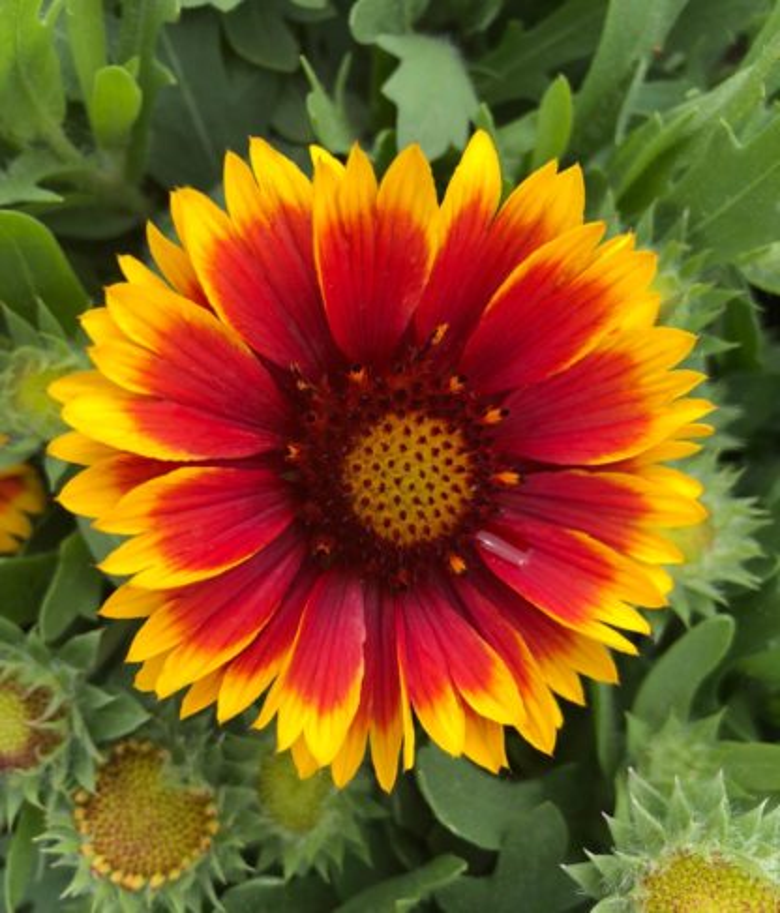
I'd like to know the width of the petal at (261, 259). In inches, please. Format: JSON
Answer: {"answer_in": 0.5}
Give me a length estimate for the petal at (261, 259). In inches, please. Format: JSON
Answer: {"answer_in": 1.0}
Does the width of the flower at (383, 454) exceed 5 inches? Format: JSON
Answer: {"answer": false}
